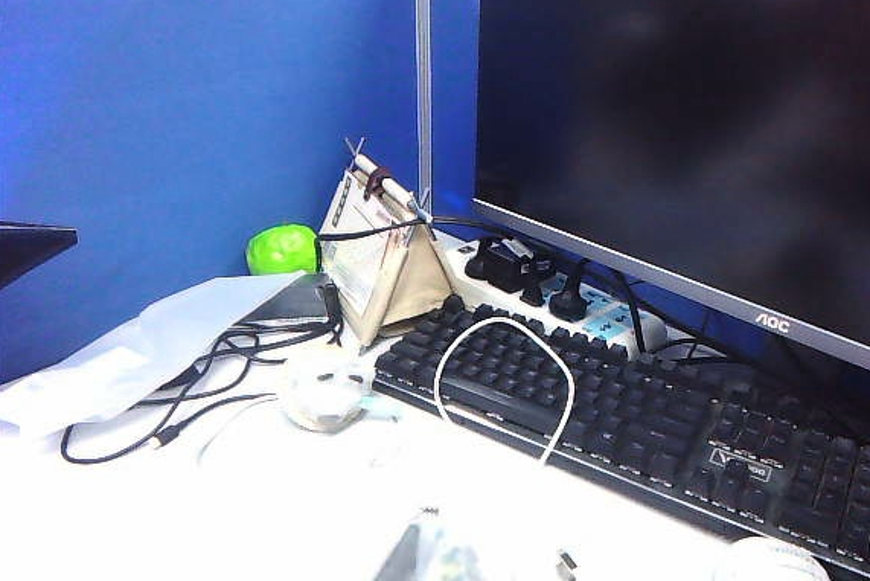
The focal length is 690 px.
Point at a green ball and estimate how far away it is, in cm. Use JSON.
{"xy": [278, 249], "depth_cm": 74.3}
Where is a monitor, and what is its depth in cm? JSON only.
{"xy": [724, 102], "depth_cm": 47.7}
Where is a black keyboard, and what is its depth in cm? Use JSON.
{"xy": [735, 458], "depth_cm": 51.8}
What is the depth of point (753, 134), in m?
0.470
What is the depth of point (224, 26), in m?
0.685
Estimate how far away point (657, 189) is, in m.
0.536
